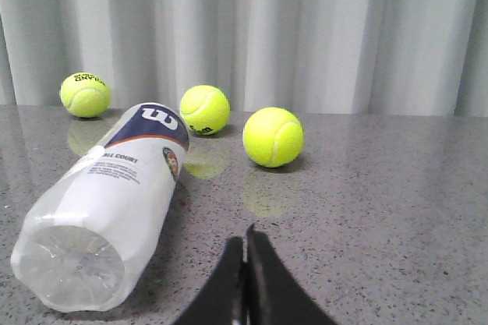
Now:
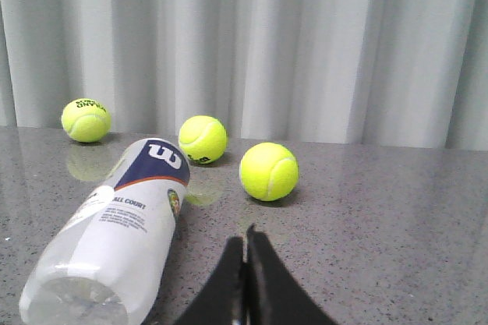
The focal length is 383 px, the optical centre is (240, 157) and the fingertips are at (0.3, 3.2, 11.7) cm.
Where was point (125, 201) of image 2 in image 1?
[115, 156]
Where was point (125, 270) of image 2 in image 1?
[117, 217]
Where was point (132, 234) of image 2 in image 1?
[122, 185]
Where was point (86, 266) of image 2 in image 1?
[74, 214]
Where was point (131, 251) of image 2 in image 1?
[122, 200]
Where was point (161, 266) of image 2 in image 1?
[160, 220]
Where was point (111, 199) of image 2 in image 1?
[101, 155]
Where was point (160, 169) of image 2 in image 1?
[153, 129]
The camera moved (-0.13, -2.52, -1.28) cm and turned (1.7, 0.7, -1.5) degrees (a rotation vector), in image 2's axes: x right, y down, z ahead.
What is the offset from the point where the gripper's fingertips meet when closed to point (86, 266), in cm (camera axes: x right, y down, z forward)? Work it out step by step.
In image 1: (74, 214)
Lens distortion: small
Without the rotation = (74, 214) rotated by (-1.7, -0.7, 1.5) degrees = (66, 222)
Parallax in y = 222 - 266 = -44 px
Pixels from centre = 222 - 157 = 65 px
Depth = (focal length * move down - pixels from centre * move ahead) / parallax = (383 * (-2.52) - 65 * (-1.28)) / (-44) = (-965.16 - (-83.2)) / (-44) = -881.96 / (-44) = 20.0 cm
Right of the camera = (x - centre x) * depth / focal length = (86 - 240) * 20.0 / 383 = -8.0 cm
Down from the camera = (y - centre y) * depth / focal length = (266 - 157) * 20.0 / 383 = 5.7 cm
From the fingertips = (right, down, depth) - fingertips = (-8.0, 5.7, 20.0) - (0.3, 3.2, 11.7) = (-8.3, 2.5, 8.3) cm
Would closing now pinch that exact spot? no
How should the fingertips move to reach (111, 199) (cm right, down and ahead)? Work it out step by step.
In image 1: (101, 155)
Lens distortion: small
Without the rotation = (101, 155) rotated by (-1.7, -0.7, 1.5) degrees = (96, 163)
Parallax in y = 163 - 199 = -36 px
Pixels from centre = 163 - 157 = 6 px
Depth = (focal length * move down - pixels from centre * move ahead) / parallax = (383 * (-2.52) - 6 * (-1.28)) / (-36) = (-965.16 - (-7.68)) / (-36) = -957.48 / (-36) = 26.6 cm
Right of the camera = (x - centre x) * depth / focal length = (111 - 240) * 26.6 / 383 = -9.0 cm
Down from the camera = (y - centre y) * depth / focal length = (199 - 157) * 26.6 / 383 = 2.9 cm
From the fingertips = (right, down, depth) - fingertips = (-9.0, 2.9, 26.6) - (0.3, 3.2, 11.7) = (-9.3, -0.3, 14.9) cm
Would closing now pinch that exact spot? no
